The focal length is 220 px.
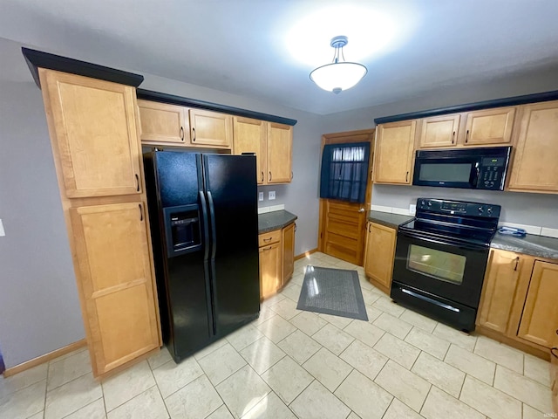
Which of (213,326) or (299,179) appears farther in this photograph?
(299,179)

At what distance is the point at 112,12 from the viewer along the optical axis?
1281mm

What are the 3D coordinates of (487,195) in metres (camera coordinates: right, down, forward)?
(2.29, -0.16, 2.42)

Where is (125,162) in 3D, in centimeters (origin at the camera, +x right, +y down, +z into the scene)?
(-108, -33, 155)

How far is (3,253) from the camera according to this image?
63.1 inches

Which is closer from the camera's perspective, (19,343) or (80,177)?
(80,177)

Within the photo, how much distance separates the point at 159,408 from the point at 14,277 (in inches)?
57.1

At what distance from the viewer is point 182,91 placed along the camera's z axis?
2312mm

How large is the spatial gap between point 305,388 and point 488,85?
134 inches

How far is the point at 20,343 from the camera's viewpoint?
5.74 feet

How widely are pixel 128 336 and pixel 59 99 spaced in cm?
172

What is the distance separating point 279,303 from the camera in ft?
8.80

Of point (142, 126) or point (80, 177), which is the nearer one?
point (80, 177)

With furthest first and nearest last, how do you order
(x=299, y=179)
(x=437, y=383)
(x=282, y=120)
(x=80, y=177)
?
(x=299, y=179)
(x=282, y=120)
(x=437, y=383)
(x=80, y=177)

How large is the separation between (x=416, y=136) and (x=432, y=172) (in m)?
0.46

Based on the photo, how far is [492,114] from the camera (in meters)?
2.12

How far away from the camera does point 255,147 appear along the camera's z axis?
2592 mm

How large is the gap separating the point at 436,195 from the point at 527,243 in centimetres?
97

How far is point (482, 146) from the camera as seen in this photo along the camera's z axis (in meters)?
2.19

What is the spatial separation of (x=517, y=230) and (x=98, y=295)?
380 centimetres

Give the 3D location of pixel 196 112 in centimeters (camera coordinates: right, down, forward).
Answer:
(-78, -92, 209)

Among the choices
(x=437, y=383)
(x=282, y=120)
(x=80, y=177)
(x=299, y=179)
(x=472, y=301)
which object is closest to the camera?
(x=80, y=177)

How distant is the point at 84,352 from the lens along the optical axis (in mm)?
1968
